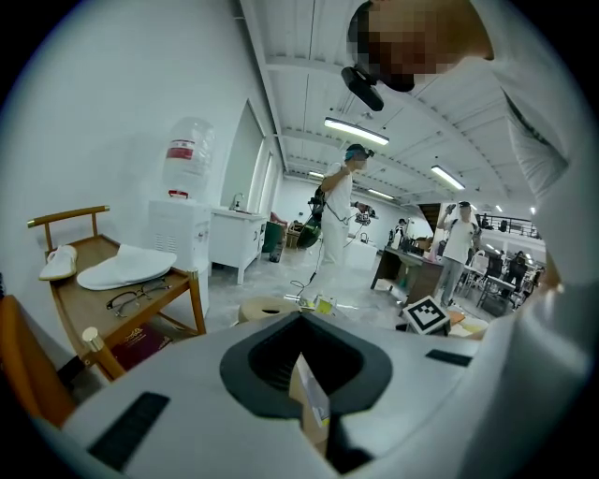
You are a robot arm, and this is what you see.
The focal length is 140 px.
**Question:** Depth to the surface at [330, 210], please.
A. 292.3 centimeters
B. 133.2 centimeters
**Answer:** B

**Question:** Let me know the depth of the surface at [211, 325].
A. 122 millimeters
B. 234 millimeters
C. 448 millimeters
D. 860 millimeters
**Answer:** D

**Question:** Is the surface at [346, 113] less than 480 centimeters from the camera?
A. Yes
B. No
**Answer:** A

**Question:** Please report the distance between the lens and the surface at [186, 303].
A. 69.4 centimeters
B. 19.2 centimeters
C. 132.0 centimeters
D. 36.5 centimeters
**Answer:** A

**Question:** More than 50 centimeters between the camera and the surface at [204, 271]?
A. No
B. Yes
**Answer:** B

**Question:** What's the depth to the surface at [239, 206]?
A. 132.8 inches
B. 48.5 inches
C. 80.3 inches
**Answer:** C

